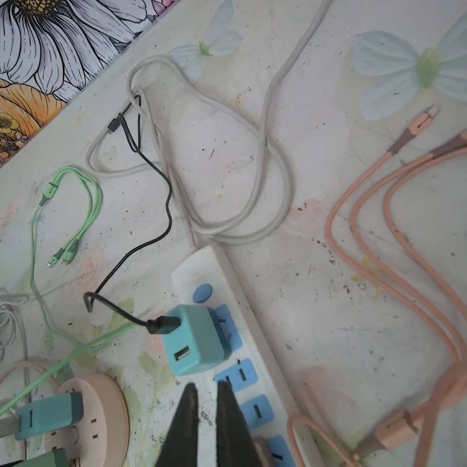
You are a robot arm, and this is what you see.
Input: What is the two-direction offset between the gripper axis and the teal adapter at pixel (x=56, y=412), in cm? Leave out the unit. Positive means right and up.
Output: -13.8, -15.2
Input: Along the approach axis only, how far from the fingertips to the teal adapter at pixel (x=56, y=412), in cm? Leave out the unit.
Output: 9.4
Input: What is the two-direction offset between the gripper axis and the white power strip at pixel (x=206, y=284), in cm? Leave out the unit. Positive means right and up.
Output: 0.3, -4.1
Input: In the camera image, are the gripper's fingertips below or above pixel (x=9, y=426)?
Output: above
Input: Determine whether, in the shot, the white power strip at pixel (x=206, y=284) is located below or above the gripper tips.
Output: above
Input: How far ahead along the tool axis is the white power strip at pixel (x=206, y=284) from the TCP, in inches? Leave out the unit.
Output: 5.0
